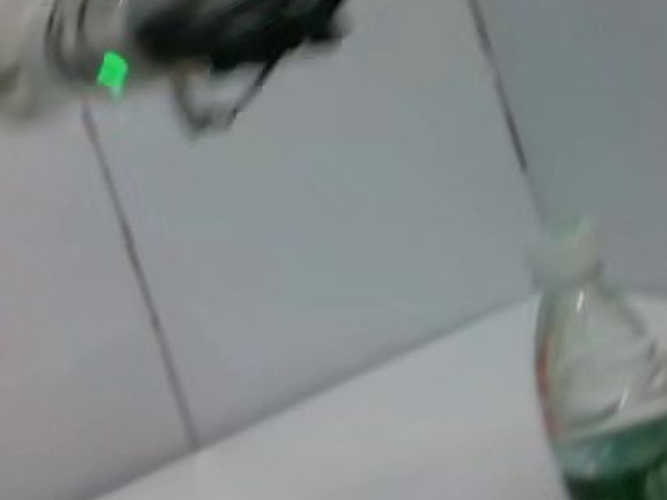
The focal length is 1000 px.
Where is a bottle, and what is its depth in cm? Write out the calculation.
Location: (610, 401)
Opposite edges: (538, 393), (657, 359)
Apparent size = √((657 − 538)² + (393 − 359)²) = 124 px
Real size ≈ 5.4 cm
Distance from the camera = focal length × real size / apparent size = 1000 × 5.4 / 124 = 43.5 cm
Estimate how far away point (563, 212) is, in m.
1.041
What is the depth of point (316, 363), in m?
0.990
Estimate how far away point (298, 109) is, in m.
1.003
